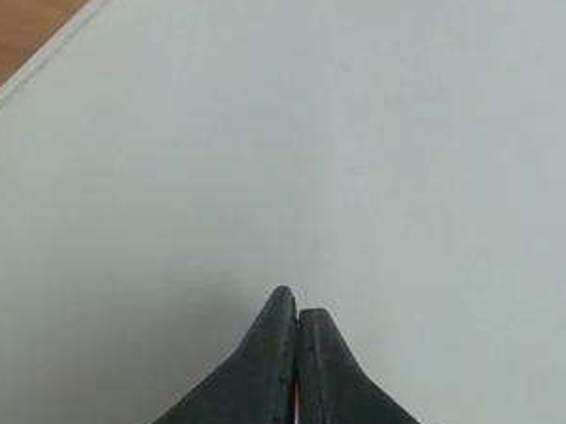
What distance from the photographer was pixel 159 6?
0.577 ft

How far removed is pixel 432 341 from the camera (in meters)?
0.165

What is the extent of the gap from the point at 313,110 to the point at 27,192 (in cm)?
6.2

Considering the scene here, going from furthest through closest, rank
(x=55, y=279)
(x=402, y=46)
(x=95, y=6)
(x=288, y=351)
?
1. (x=402, y=46)
2. (x=95, y=6)
3. (x=55, y=279)
4. (x=288, y=351)

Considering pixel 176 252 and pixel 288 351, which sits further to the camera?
pixel 176 252

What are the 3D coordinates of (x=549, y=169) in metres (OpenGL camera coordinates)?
(0.064, 0.010, -0.192)

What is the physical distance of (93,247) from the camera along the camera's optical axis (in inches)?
5.95

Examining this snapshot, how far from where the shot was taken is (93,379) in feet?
0.465

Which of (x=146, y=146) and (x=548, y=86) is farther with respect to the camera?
(x=548, y=86)

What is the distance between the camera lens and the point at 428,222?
176 mm

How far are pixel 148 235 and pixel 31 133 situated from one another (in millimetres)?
29

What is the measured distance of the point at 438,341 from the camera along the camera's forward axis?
6.53 inches

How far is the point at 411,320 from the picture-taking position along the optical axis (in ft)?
0.544

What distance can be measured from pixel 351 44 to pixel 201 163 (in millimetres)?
49

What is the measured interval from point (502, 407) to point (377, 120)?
2.64 inches

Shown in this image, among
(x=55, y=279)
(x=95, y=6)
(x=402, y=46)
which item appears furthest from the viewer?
(x=402, y=46)

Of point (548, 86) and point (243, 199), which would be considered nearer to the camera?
point (243, 199)

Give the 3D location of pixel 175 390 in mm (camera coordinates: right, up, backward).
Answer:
(-19, -32, -146)

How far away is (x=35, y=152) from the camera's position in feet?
0.507

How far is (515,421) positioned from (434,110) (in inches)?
2.80

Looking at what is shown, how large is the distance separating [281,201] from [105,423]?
0.056 metres

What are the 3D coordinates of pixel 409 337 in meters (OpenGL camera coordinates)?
(0.026, -0.025, -0.164)

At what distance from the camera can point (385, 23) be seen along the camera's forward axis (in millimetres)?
194
